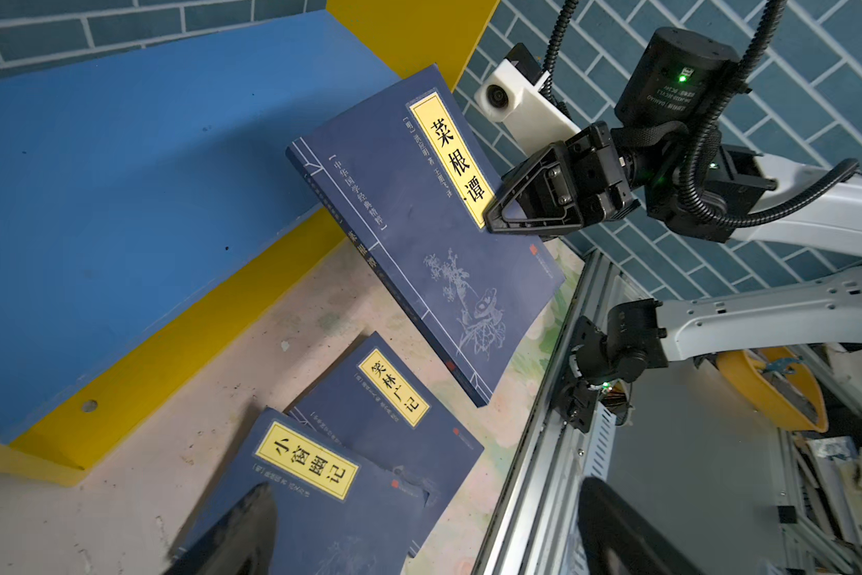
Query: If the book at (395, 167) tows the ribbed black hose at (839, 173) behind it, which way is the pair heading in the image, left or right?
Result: Left
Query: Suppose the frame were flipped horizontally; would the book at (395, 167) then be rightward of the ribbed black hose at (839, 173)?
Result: Yes
